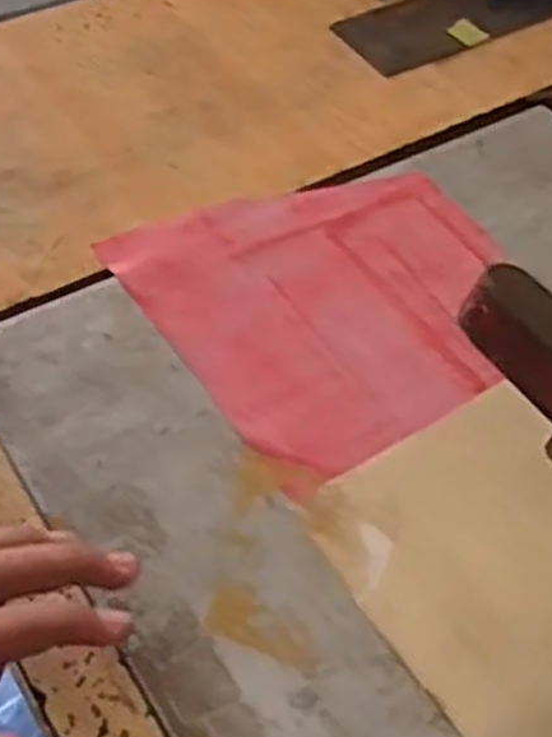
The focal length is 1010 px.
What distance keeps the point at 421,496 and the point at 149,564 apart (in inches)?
4.91

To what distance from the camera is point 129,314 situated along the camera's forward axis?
0.497m

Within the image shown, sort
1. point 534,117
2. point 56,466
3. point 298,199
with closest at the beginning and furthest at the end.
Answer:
point 56,466
point 298,199
point 534,117

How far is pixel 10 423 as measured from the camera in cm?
45.1

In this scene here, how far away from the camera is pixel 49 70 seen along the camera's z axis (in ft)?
2.018

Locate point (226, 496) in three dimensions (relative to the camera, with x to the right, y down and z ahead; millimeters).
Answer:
(-23, 54, 449)

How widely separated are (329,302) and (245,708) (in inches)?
8.21

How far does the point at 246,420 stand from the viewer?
18.57 inches

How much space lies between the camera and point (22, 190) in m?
0.540

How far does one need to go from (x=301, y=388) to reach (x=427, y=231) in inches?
5.23

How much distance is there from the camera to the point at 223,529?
0.440 meters

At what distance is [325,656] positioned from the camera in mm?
419

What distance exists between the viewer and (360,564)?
1.452 feet

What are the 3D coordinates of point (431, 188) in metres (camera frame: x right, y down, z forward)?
(0.087, -0.104, 0.585)

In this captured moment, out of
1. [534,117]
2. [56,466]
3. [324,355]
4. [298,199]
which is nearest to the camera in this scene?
[56,466]

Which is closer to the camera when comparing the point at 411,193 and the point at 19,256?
the point at 19,256

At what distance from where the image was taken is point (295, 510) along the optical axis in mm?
451

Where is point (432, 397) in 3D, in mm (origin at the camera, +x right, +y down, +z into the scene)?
(72, 12, 499)

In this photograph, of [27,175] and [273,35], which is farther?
[273,35]

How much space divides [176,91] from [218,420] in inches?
9.50

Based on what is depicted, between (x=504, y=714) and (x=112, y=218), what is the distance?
296mm

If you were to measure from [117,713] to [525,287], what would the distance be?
0.231 meters

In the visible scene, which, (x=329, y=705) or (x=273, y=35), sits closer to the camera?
(x=329, y=705)
